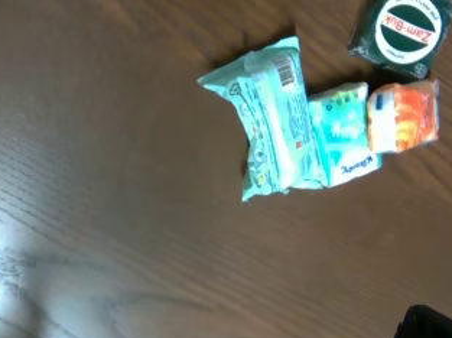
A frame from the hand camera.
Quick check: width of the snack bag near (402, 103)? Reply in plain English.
The width across the snack bag near (402, 103) works out to 5.8 cm.

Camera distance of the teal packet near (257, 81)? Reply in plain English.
Seen from the camera, the teal packet near (257, 81) lies at a depth of 34.5 cm.

